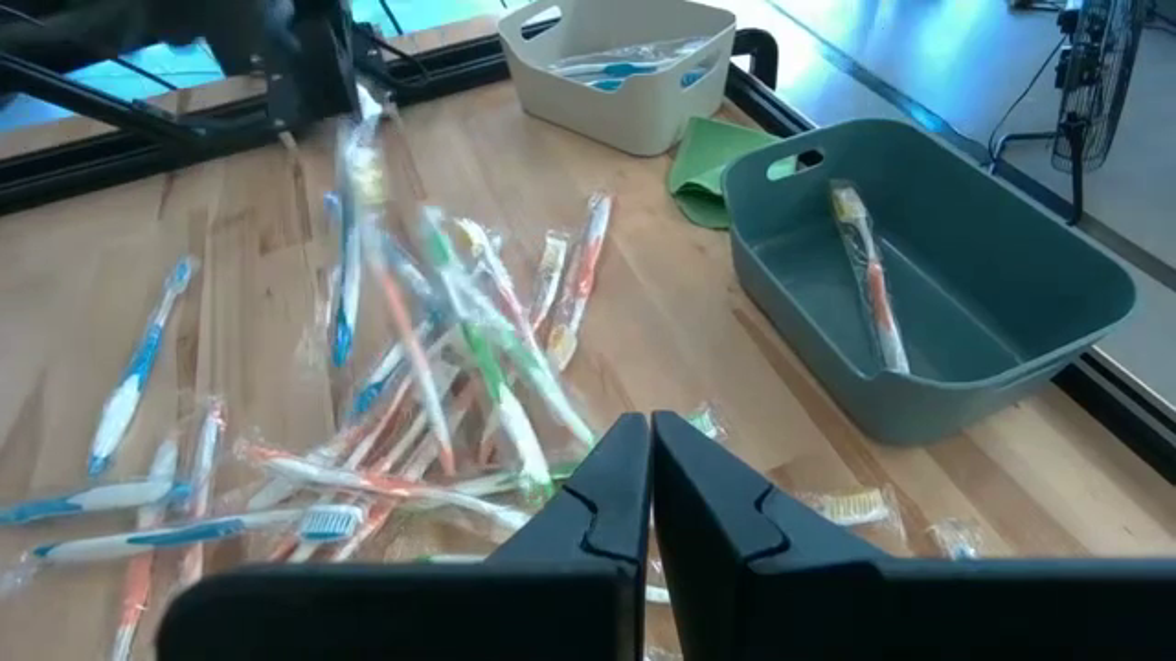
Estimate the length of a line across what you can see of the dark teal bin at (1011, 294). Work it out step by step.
Actual span ≈ 15.4 cm
Edge pixels: (795, 351), (999, 182)
Span in the image = √((999 - 795)² + (351 - 182)²) = 265 px
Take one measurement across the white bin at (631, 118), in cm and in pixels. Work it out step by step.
Actual span ≈ 19.5 cm
Edge pixels: (513, 78), (724, 78)
Span in the image = 724 - 513 = 211 px
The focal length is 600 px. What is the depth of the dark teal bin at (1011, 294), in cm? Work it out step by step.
Depth = focal length × actual span / span in the image = 600 × 15.4 / 265 = 34.9 cm
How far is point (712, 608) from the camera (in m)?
0.07
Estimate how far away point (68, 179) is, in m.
0.56
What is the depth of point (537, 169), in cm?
53.0
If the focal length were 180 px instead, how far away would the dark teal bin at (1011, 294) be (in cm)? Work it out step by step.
Depth = focal length × actual span / span in the image = 180 × 15.4 / 265 = 10.5 cm
